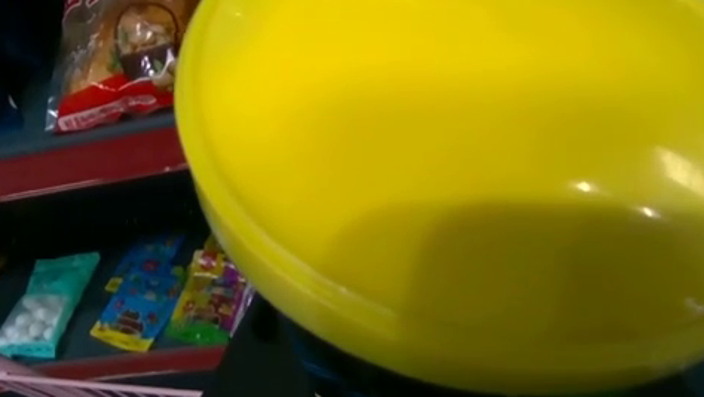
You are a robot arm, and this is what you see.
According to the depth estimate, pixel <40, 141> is 0.49 meters from the camera.
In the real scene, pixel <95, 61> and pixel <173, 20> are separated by 0.08 meters, point to point.
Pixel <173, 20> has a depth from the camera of 0.46 meters.
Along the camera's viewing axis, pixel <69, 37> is 0.49 meters out.
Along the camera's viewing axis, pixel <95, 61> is 0.47 meters out.
